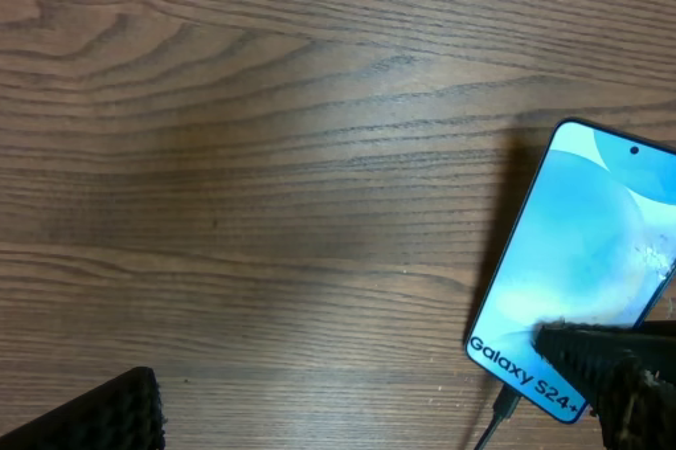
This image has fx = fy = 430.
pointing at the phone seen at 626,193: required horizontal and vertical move right by 0.117 m, up by 0.005 m
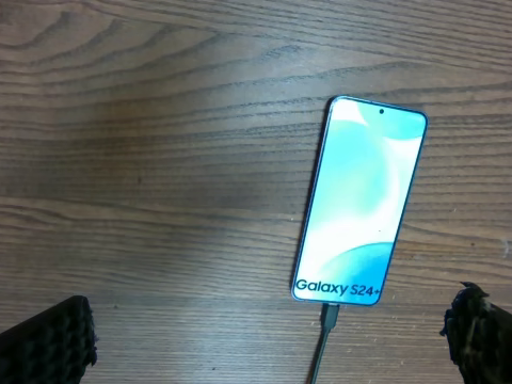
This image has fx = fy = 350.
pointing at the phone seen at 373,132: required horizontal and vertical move right by 0.080 m, up by 0.002 m
